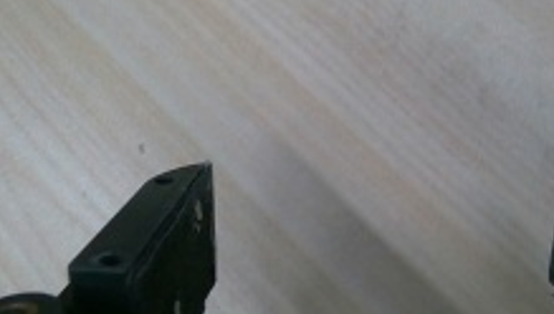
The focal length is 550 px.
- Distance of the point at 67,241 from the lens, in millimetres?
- 139 millimetres
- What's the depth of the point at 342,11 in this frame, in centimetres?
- 13.4 centimetres
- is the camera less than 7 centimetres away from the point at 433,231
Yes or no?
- No
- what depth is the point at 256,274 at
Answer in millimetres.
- 126 millimetres
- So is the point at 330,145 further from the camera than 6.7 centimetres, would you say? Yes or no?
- Yes
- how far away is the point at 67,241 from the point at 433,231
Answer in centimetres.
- 8.8 centimetres
